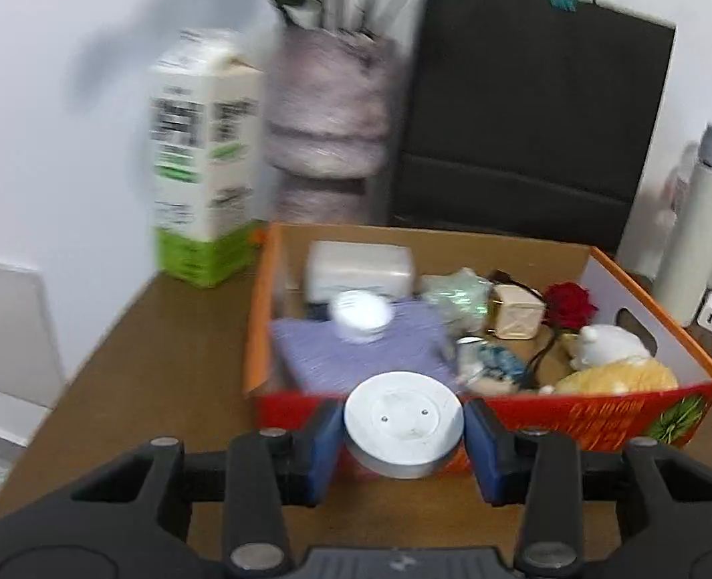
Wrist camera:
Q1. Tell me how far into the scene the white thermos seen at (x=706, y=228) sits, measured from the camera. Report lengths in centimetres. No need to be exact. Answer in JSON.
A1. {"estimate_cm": 44}

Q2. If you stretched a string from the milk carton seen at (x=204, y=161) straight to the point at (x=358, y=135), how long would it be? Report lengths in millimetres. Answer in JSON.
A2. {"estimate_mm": 152}

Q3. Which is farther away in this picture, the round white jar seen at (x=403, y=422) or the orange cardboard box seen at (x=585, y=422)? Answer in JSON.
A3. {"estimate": "orange cardboard box"}

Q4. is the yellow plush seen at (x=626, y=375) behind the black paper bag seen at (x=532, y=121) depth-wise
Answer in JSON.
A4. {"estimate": false}

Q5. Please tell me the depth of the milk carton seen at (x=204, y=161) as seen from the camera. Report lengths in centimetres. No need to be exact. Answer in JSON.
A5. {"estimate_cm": 40}

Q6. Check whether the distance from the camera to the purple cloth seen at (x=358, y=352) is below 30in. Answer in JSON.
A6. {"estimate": true}

